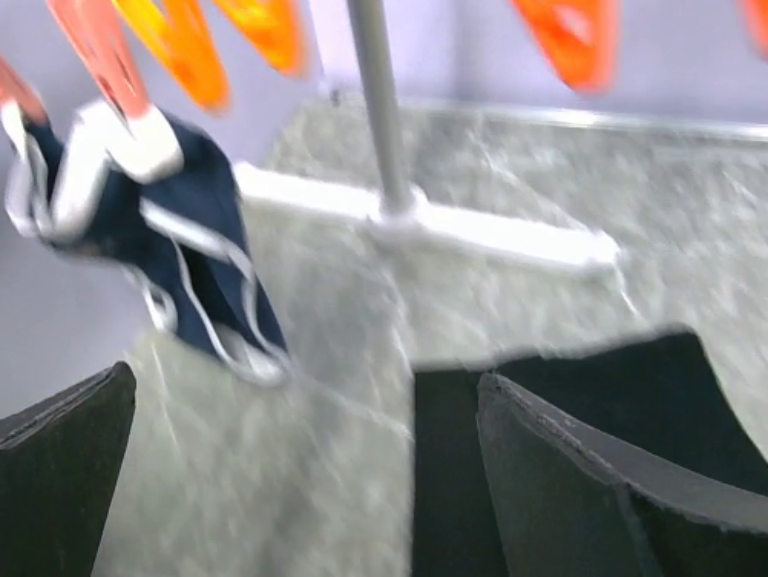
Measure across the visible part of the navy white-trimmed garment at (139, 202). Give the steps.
Physical span ≈ 18.7 cm
Endpoints: (4, 108), (262, 287)
Span in the image = √((262 − 4)² + (287 − 108)²) = 314 px
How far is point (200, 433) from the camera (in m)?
0.46
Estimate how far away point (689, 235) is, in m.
0.50
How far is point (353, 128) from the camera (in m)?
0.68
